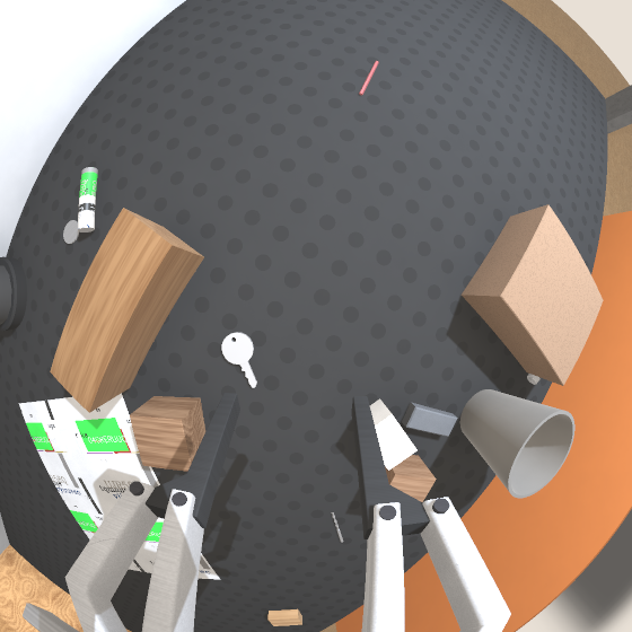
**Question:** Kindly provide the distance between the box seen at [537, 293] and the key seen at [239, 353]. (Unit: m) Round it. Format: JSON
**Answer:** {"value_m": 0.26}

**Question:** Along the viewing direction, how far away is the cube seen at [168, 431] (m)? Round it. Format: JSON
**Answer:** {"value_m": 0.19}

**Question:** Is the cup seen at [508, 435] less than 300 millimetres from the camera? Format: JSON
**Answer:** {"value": true}

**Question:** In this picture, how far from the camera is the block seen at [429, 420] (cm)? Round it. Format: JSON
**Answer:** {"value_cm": 24}

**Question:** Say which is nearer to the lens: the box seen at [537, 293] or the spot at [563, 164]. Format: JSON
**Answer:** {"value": "box seen at [537, 293]"}

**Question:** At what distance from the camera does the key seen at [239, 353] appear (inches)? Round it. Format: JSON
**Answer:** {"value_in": 9}

